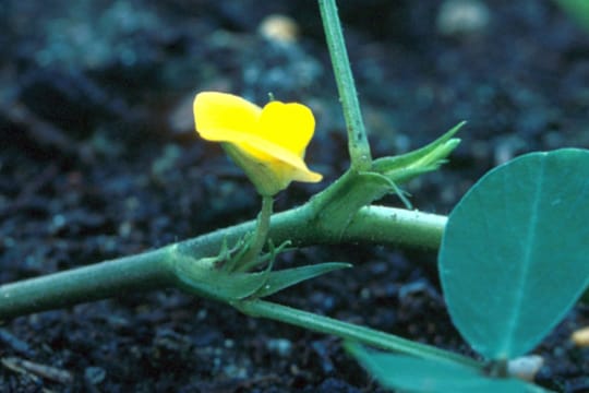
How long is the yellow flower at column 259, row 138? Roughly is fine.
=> 1 centimetre
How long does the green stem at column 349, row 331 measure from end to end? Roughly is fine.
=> 2 centimetres
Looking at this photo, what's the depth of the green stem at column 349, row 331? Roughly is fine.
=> 10 centimetres
